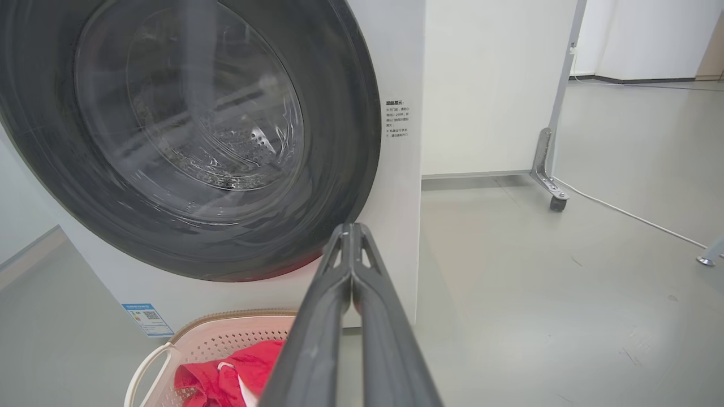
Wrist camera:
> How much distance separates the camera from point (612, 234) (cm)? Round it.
81 centimetres.
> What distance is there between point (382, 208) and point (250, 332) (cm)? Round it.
34 centimetres.
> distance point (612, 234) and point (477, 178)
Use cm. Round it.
53 centimetres.
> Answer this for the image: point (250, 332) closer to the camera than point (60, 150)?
Nope.
